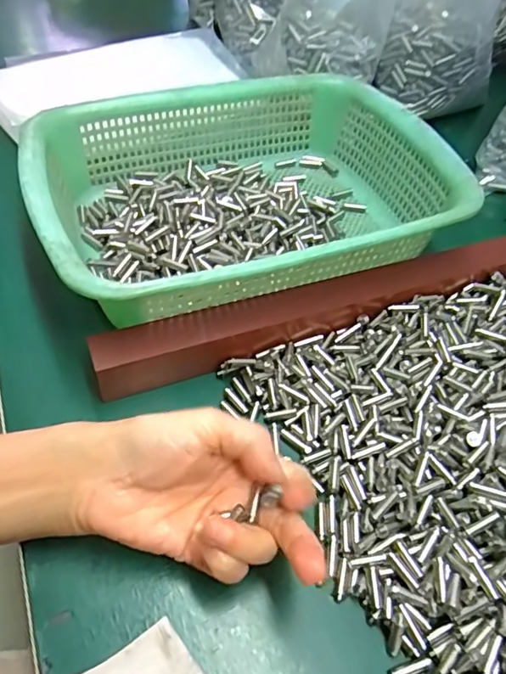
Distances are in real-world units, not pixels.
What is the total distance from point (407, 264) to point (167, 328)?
0.184 metres

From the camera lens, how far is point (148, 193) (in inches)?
16.60

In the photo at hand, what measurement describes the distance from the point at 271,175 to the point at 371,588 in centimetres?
36.1

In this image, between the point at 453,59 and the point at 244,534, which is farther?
the point at 453,59

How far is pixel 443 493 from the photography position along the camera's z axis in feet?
0.941

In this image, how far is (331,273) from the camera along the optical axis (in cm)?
35.3

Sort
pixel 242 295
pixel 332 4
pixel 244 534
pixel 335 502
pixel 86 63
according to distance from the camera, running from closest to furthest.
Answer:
pixel 244 534 < pixel 335 502 < pixel 242 295 < pixel 332 4 < pixel 86 63

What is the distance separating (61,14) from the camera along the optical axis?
89.6cm

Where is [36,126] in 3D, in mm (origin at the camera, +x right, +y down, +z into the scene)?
(-160, -155, 377)

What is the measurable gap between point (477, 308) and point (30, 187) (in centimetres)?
32.1

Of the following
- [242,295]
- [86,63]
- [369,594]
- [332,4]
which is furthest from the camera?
[86,63]

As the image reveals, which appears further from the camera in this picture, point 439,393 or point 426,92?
point 426,92

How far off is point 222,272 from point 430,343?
0.157 m

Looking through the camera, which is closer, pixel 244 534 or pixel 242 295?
pixel 244 534

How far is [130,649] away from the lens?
0.784 feet

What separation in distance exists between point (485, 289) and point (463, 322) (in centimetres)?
3.8

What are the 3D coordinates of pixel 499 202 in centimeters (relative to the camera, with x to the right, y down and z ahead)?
(24.7, -13.5, 51.4)

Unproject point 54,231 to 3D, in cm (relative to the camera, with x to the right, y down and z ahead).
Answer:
(-11.7, -6.2, 30.3)

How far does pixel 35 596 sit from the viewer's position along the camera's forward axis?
0.825 ft

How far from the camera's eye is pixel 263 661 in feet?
0.801

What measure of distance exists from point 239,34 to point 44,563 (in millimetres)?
588

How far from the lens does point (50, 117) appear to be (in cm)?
39.0

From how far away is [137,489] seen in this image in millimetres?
243
